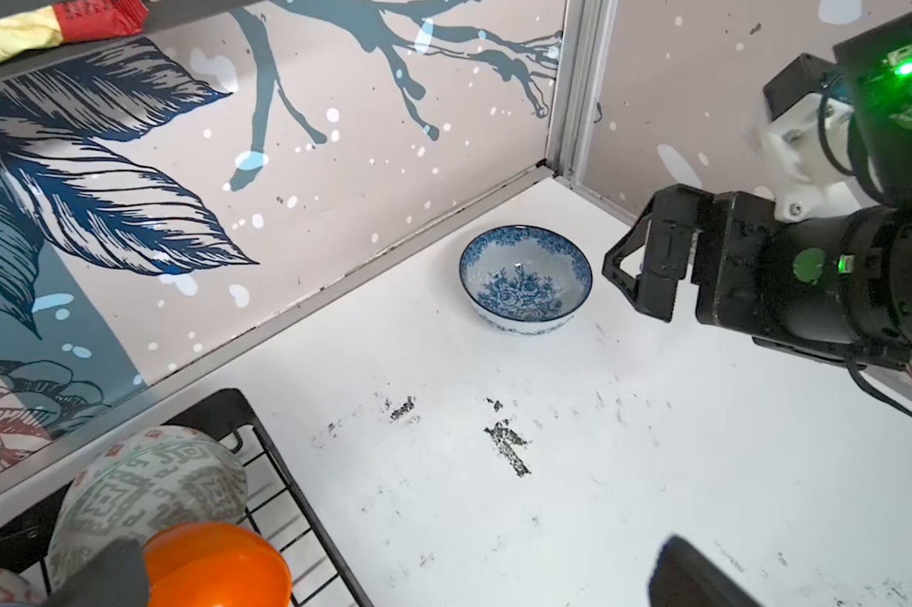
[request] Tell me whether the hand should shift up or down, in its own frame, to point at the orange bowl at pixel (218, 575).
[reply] down
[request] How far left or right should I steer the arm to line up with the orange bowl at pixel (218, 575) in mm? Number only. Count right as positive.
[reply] -99
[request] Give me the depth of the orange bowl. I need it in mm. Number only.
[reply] 296
